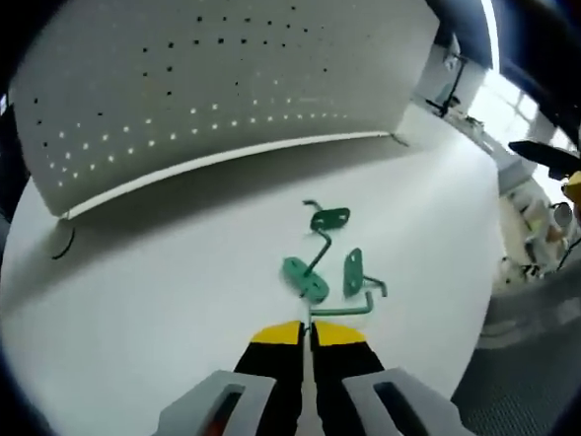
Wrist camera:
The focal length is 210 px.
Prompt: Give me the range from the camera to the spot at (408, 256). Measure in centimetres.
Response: About 20.2 centimetres.

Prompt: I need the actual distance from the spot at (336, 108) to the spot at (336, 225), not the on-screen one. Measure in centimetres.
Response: About 22.1 centimetres.

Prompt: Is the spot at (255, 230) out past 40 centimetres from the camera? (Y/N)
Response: N.

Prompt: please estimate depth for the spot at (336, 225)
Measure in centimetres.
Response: About 21.0 centimetres.

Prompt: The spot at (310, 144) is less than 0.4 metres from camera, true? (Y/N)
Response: Y.

